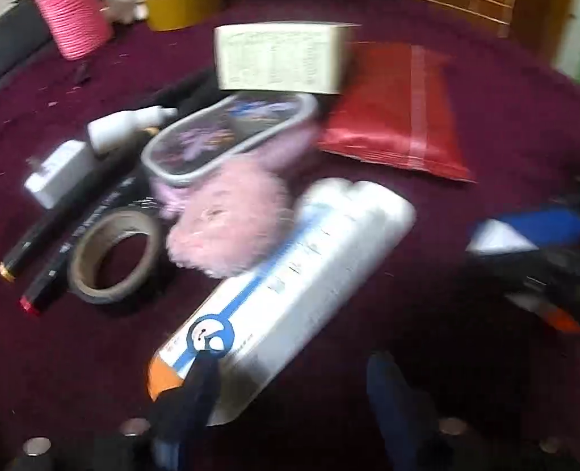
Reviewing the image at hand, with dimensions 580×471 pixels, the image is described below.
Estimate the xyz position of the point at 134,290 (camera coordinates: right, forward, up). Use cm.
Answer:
(-8.7, 17.9, -2.9)

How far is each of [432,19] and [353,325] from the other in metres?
0.45

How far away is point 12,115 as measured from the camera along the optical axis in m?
0.39

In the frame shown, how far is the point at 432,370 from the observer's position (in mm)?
156

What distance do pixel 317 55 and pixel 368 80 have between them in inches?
3.00

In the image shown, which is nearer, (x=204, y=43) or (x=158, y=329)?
(x=158, y=329)

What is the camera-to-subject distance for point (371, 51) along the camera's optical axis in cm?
29.1

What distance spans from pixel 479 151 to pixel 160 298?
0.832ft

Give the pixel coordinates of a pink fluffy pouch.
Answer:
(231, 220)

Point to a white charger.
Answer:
(58, 171)

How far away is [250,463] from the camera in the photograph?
0.14m

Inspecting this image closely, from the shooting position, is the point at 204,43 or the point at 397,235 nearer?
the point at 397,235

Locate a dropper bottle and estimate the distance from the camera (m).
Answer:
(124,126), 0.252 m

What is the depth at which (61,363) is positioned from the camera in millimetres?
174

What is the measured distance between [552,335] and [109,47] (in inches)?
25.16

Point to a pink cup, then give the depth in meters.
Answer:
[73, 12], 0.337 meters

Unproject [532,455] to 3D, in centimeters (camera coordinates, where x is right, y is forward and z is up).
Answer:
(5.8, 5.6, -5.1)

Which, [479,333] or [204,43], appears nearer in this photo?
[479,333]

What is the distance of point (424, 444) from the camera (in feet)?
0.21

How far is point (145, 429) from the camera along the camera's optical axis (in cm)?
7.3

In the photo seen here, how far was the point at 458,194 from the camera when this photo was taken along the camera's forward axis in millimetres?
218
